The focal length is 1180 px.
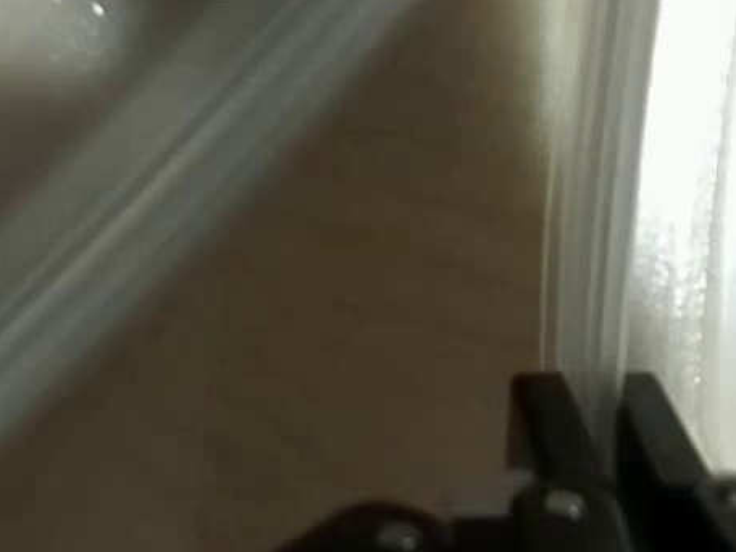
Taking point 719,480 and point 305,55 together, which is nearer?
point 719,480

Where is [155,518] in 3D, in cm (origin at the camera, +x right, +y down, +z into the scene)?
(-3.9, 4.5, 21.7)

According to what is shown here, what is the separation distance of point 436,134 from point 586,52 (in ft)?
0.098

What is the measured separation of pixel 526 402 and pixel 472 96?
0.076 m

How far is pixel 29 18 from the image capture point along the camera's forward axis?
20.3cm

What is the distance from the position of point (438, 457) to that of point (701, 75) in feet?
0.279

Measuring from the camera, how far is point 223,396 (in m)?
0.216

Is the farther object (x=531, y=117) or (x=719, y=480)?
(x=531, y=117)

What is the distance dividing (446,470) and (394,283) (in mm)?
37

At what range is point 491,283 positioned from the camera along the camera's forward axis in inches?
8.62

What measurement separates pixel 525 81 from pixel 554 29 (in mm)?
11

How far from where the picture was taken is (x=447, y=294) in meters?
0.218

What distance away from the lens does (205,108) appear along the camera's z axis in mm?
207

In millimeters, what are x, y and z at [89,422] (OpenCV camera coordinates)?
(-51, 27, 214)

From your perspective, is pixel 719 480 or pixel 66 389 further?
pixel 66 389

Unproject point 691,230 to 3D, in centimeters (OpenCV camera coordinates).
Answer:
(6.0, -0.8, 22.0)

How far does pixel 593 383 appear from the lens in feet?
0.538

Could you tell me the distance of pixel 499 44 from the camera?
0.215 metres

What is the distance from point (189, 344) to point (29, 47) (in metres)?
0.058

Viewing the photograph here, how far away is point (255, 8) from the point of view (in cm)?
20.6

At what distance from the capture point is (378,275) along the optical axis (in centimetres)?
21.7
